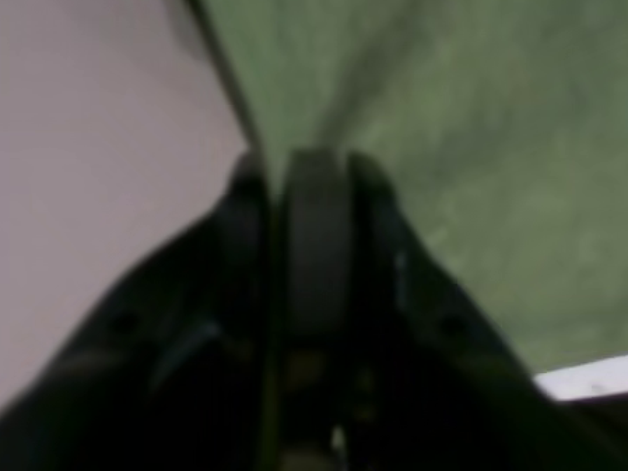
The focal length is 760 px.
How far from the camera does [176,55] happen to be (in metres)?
0.132

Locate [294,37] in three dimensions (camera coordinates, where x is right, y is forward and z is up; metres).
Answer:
(-0.003, 0.132, 0.034)

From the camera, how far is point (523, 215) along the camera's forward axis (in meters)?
0.157

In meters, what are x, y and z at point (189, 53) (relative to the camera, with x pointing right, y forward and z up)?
(-0.022, 0.132, 0.031)

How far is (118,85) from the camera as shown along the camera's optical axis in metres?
0.130

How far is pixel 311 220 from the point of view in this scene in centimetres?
9.7

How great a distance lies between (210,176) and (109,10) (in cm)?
3.3

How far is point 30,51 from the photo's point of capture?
126mm

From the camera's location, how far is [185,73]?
0.133 meters

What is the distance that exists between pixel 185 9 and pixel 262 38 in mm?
15

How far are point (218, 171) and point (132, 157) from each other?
0.051 feet

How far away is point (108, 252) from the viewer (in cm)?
13.3

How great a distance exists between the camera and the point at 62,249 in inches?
5.15

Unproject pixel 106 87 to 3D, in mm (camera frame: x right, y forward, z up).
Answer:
(-35, 130, 25)

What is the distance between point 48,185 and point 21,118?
0.039 feet

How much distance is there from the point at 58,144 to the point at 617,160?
11.3 cm

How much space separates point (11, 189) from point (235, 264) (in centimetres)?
5.4

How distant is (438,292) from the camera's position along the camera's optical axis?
90mm
